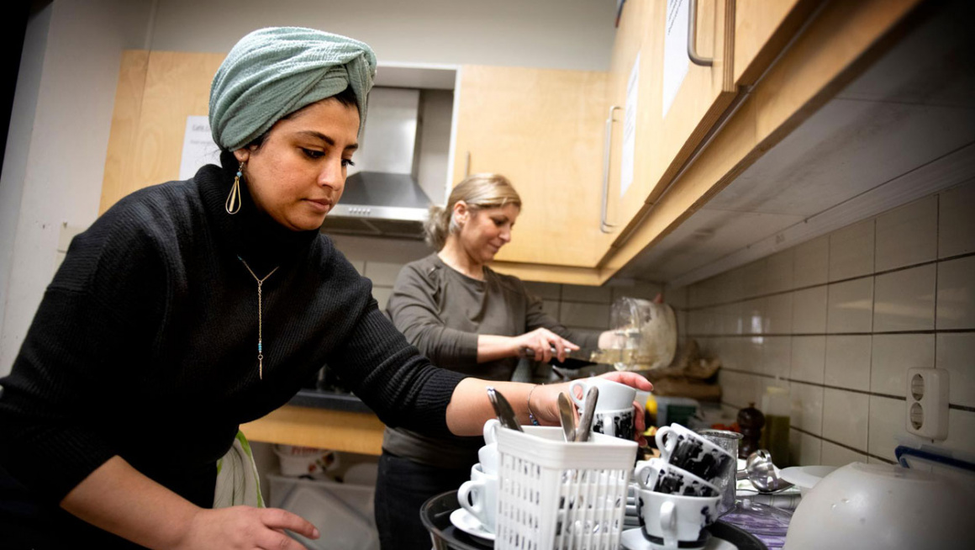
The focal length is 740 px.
the wooden cabinet panel at pixel column 538, row 155 breadth ... 52 centimetres
range to the thin gold necklace at pixel column 258, row 317 ... 111 centimetres
the wooden cabinet panel at pixel column 538, row 155 or the plastic container at pixel column 776, row 423 in front ... the plastic container
estimated depth of the white coffee mug at pixel column 671, row 478 ... 81 centimetres
